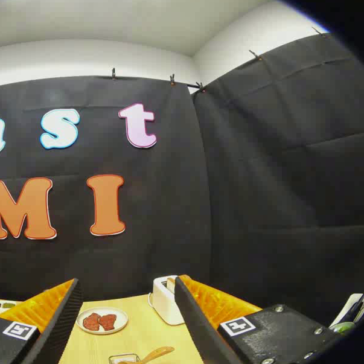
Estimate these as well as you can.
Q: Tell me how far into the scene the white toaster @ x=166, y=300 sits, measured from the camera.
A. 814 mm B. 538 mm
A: B. 538 mm
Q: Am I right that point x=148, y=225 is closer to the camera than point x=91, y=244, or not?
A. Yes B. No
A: B. No
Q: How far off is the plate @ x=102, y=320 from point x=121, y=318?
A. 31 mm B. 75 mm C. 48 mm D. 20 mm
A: B. 75 mm
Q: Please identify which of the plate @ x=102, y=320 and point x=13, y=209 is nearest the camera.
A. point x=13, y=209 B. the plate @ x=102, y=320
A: B. the plate @ x=102, y=320
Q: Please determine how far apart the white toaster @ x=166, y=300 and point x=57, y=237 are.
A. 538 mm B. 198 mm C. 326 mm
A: A. 538 mm
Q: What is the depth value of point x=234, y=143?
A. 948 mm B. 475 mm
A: A. 948 mm
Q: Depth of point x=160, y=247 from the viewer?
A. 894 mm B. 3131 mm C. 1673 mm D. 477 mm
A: A. 894 mm
